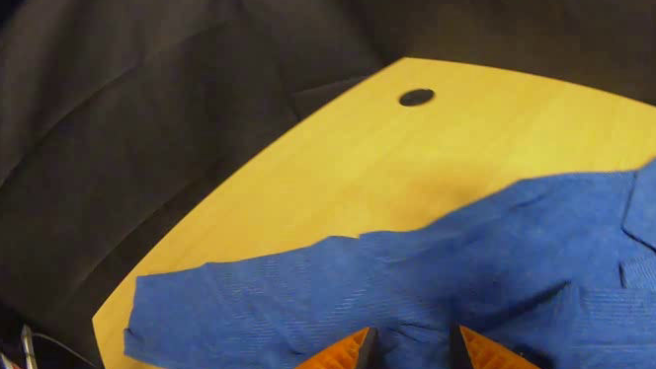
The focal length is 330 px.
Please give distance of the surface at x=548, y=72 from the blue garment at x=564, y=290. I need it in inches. The distance from the surface at x=548, y=72 to the blue garment at x=564, y=290 is 15.1 in.
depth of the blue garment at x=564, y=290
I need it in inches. Measured from the camera, the blue garment at x=564, y=290 is 6.1 in away.
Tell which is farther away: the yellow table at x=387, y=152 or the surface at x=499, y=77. Comparing the surface at x=499, y=77 and the yellow table at x=387, y=152, the more distant object is the surface at x=499, y=77.
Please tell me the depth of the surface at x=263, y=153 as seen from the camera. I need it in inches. The distance from the camera to the surface at x=263, y=153 is 18.5 in.
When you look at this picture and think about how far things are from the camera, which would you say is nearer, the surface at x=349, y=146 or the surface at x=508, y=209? Between the surface at x=349, y=146 and the surface at x=508, y=209, the one closer to the camera is the surface at x=508, y=209.
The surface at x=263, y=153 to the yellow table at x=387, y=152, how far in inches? The direct distance between the surface at x=263, y=153 and the yellow table at x=387, y=152 works out to 8.0 in.
